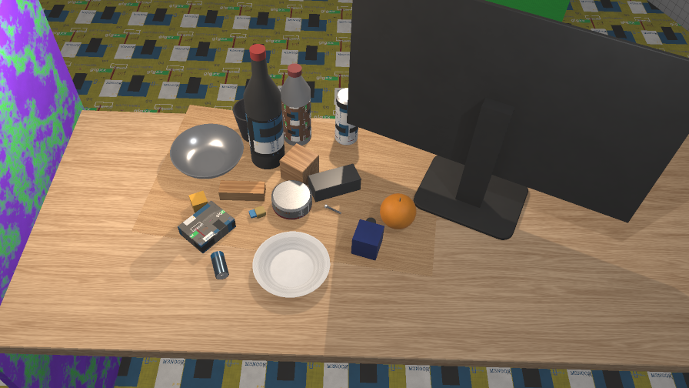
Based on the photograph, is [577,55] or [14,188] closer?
[577,55]

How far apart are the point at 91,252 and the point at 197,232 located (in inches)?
8.34

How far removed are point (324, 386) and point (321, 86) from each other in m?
1.290

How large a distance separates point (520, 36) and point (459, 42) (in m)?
0.107

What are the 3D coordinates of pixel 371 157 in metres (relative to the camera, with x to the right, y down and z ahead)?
(0.062, -0.083, 1.369)

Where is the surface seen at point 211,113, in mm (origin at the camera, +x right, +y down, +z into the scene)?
(-319, -193, 1442)

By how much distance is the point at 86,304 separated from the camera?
43.96 inches

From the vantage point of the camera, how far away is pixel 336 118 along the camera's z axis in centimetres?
134.0

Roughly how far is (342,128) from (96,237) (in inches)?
22.25

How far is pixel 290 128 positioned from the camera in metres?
1.342

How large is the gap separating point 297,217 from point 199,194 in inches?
8.29

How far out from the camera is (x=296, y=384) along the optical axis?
173.1cm

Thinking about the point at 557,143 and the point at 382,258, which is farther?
the point at 382,258

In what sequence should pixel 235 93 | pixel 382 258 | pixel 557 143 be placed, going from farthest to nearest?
pixel 235 93 > pixel 382 258 > pixel 557 143

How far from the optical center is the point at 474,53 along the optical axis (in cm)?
103.7

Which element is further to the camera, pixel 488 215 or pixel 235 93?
pixel 235 93

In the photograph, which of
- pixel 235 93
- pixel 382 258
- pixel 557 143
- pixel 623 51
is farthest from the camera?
pixel 235 93

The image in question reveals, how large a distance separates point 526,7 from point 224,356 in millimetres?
2017

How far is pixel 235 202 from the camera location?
127.6 centimetres

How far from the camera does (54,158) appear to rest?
1.306m

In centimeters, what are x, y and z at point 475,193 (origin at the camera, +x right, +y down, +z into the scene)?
(27.3, -0.1, 124.9)

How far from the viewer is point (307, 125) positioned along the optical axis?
4.416 feet

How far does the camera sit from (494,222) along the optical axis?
49.33 inches
